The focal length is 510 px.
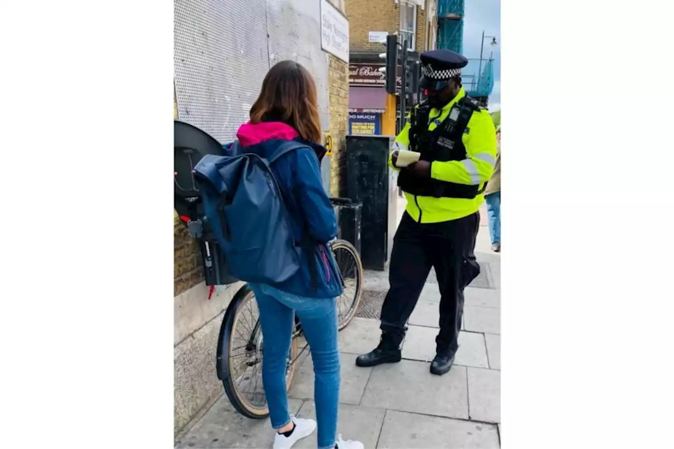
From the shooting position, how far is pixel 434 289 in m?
5.05

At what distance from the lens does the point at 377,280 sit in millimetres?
5371

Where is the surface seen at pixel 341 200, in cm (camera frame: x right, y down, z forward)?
(3, -18, 389)

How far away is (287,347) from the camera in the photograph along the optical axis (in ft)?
7.63

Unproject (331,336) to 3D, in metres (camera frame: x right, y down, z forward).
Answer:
(-0.02, 0.48, 2.22)

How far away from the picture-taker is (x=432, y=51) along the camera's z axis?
2.91 metres

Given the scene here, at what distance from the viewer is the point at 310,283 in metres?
2.04

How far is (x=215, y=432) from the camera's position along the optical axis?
8.77 ft

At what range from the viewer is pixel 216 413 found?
9.30ft

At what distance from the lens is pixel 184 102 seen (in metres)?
2.60

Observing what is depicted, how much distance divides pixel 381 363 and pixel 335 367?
4.02ft

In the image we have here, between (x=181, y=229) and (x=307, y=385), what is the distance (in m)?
1.23

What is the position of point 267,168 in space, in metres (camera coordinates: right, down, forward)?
(-0.25, -0.21, 1.89)

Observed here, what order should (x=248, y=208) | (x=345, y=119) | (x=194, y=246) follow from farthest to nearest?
(x=345, y=119)
(x=194, y=246)
(x=248, y=208)

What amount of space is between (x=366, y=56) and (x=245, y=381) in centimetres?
1513

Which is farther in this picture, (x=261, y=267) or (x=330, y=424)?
(x=330, y=424)

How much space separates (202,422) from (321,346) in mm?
1010

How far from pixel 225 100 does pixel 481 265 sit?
4.01 m

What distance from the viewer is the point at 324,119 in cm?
499

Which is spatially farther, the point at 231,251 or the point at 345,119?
the point at 345,119

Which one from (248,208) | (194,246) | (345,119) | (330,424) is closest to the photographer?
(248,208)

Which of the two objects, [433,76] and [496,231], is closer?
[433,76]

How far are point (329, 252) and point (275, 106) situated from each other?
25.2 inches
